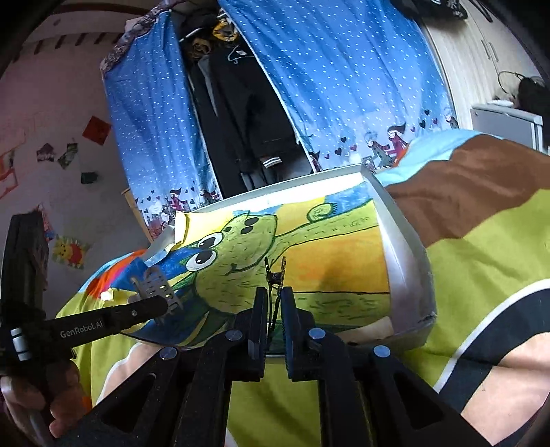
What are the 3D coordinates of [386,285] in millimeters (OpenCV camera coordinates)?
(90, 36, 145)

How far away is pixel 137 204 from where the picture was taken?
41.94 inches

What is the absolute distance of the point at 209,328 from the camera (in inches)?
7.02

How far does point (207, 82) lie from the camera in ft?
2.255

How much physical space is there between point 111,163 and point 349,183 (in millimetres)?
2558

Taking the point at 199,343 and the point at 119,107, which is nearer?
the point at 199,343

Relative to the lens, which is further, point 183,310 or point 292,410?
point 183,310

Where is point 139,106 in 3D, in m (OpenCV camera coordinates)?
(-0.692, -0.692, 0.776)

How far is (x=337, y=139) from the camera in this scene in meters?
0.687

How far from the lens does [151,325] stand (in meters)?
0.207

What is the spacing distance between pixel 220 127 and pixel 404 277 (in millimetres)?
870

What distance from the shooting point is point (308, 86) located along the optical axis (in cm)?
61.0

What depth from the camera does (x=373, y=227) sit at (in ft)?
0.673

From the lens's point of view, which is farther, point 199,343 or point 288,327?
point 199,343

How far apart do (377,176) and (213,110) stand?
0.755 metres

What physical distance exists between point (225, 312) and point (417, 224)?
0.213 metres

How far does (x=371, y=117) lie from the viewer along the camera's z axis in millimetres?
608

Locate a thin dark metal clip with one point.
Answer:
(275,275)
